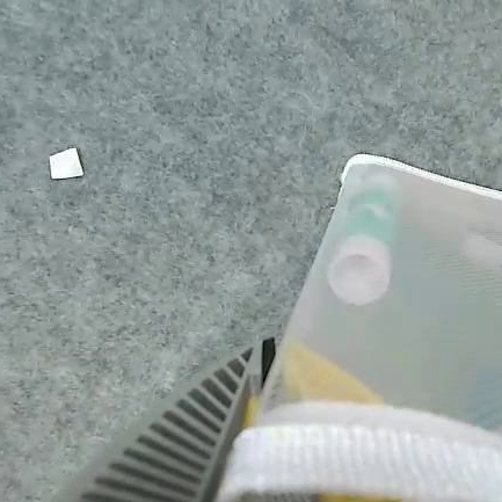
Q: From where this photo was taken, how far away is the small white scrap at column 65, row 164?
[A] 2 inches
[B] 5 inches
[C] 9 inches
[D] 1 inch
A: C
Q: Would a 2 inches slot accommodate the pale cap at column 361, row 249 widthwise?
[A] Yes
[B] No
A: A
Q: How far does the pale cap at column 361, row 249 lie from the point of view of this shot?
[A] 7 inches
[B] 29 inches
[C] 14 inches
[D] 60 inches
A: A
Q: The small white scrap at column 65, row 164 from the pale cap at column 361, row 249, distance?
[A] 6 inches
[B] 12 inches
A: A
